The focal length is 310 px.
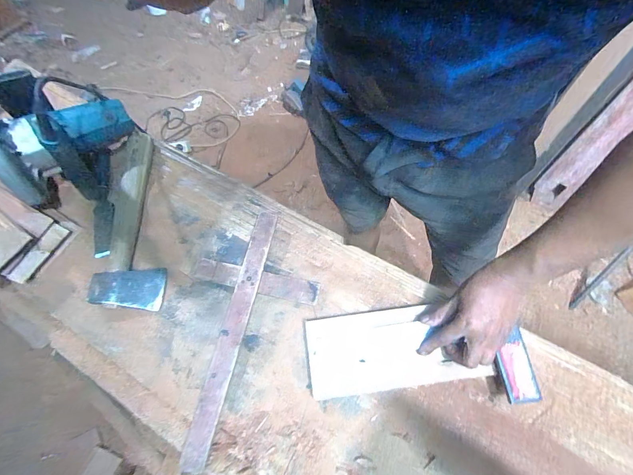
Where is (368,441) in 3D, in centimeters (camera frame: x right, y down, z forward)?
(7.5, 29.0, 43.5)

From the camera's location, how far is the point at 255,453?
17.20 inches

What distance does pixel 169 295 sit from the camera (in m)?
0.53

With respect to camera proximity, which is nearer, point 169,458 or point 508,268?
point 508,268

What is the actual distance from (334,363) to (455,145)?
35.3 cm

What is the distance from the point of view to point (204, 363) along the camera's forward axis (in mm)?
483

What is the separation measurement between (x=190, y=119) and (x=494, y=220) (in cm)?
164.7

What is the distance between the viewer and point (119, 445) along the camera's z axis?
133.0cm

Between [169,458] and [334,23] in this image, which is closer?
[334,23]

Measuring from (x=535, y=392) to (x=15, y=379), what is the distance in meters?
1.49

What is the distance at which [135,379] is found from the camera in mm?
485

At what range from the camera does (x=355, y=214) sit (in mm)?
694

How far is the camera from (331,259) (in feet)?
1.78

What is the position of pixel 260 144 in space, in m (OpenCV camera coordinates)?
(-0.278, -0.462, 1.526)

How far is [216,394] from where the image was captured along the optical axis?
17.87 inches

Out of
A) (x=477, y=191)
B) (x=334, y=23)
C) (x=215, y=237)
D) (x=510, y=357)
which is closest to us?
(x=334, y=23)

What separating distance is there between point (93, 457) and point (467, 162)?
172.3 centimetres

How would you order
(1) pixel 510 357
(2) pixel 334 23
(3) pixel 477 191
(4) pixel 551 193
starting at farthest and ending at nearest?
(4) pixel 551 193 > (3) pixel 477 191 > (1) pixel 510 357 > (2) pixel 334 23

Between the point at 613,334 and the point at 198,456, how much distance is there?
134.2 centimetres

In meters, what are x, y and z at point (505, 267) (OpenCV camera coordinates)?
(0.237, 0.038, 0.384)

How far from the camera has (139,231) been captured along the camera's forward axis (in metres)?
0.57

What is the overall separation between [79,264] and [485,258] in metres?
0.77
